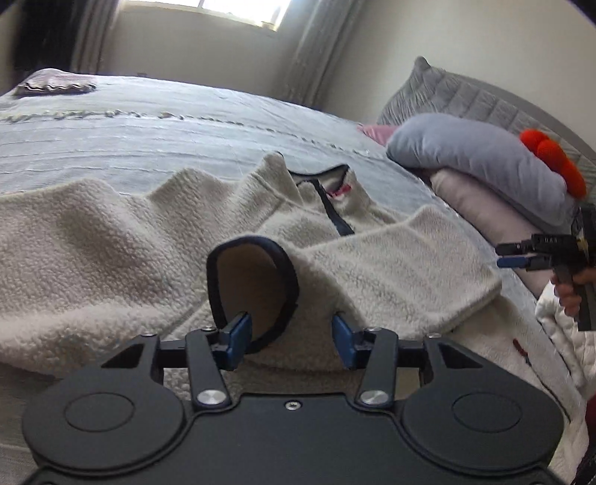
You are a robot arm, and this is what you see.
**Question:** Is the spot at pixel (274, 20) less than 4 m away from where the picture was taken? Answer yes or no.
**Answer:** Yes.

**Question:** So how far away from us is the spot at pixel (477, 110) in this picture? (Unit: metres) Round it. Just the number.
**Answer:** 1.10

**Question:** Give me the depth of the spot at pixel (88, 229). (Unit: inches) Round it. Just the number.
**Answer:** 7

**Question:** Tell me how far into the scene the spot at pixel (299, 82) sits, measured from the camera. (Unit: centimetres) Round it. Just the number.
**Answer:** 201

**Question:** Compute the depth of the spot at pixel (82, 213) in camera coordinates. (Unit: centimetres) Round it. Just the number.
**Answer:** 19

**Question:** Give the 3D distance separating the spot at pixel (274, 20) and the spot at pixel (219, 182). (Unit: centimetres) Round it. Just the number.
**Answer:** 234

